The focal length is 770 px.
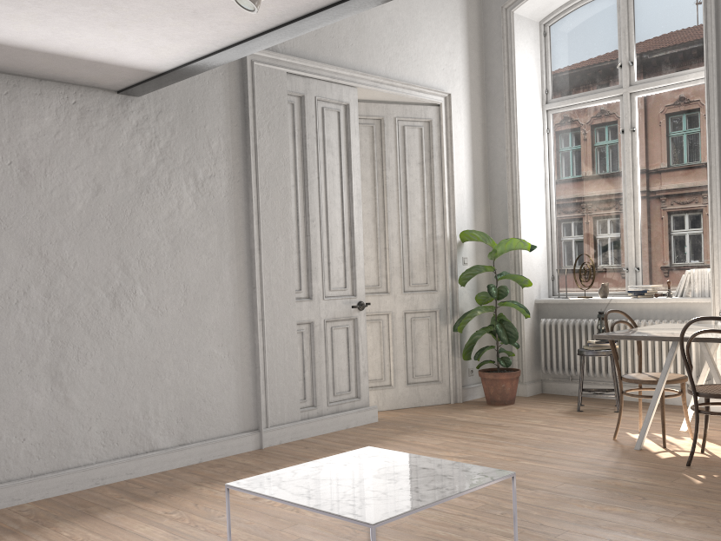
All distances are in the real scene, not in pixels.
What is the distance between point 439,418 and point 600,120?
3.30 metres

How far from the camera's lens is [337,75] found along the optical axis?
631 cm

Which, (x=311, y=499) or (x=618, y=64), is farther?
(x=618, y=64)

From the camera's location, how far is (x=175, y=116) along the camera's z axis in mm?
5235

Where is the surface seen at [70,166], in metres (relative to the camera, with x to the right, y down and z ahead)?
(-1.76, -0.63, 4.71)

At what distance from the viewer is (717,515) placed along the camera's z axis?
369 centimetres

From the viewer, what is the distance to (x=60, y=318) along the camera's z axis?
462cm

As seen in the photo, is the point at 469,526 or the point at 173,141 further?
the point at 173,141

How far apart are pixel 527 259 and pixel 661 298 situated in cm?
135

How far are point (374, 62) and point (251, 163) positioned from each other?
5.59 feet

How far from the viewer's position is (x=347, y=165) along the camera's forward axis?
6428 mm

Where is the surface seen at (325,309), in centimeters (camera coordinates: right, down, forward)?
(-28, 31, 616)

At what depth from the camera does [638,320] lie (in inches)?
268

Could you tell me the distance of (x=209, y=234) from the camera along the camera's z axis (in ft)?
17.7

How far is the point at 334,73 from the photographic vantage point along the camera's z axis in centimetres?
629

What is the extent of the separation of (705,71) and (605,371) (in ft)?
8.86

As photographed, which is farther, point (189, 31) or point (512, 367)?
point (512, 367)

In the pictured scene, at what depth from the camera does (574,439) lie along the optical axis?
18.0 feet

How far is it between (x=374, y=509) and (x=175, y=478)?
2476mm

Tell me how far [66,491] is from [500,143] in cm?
509

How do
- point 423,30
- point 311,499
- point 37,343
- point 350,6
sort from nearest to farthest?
point 311,499 < point 350,6 < point 37,343 < point 423,30

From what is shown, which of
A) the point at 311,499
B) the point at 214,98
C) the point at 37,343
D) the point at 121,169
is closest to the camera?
the point at 311,499

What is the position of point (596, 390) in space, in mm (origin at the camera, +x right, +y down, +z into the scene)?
(2106, 1071, 6833)
